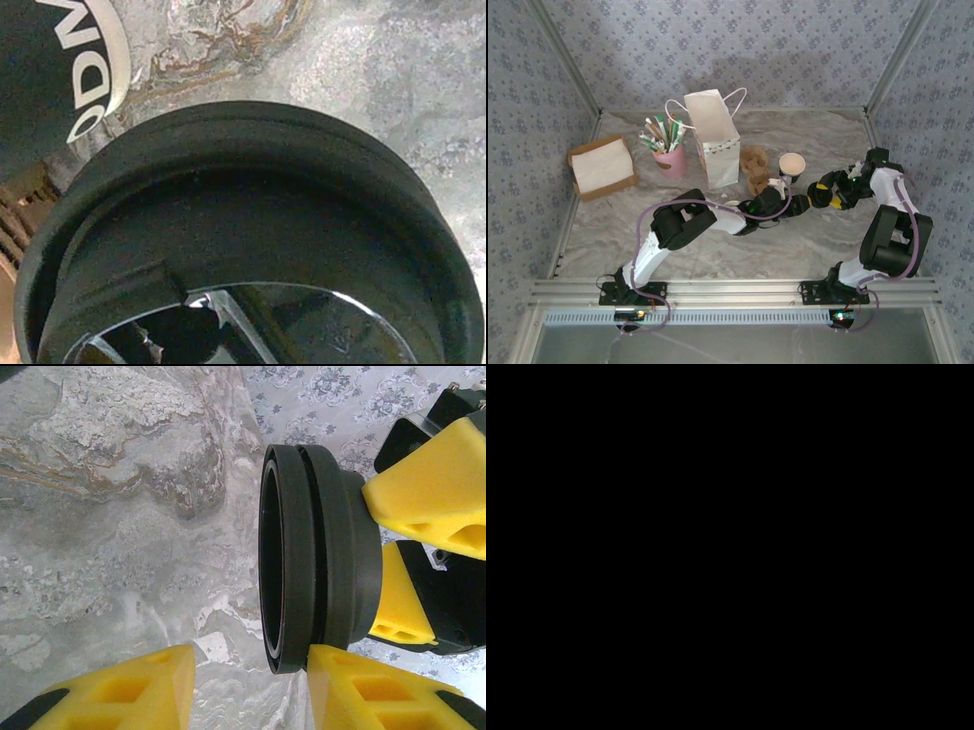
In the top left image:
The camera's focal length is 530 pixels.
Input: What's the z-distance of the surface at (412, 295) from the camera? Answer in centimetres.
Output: 8.0 centimetres
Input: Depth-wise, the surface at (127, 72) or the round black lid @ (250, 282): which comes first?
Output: the round black lid @ (250, 282)
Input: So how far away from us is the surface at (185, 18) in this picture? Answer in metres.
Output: 0.180 metres
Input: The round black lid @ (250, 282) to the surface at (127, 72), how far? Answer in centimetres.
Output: 14.9 centimetres
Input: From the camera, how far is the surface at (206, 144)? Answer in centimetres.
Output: 8.4 centimetres
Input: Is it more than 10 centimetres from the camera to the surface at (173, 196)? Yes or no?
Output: no
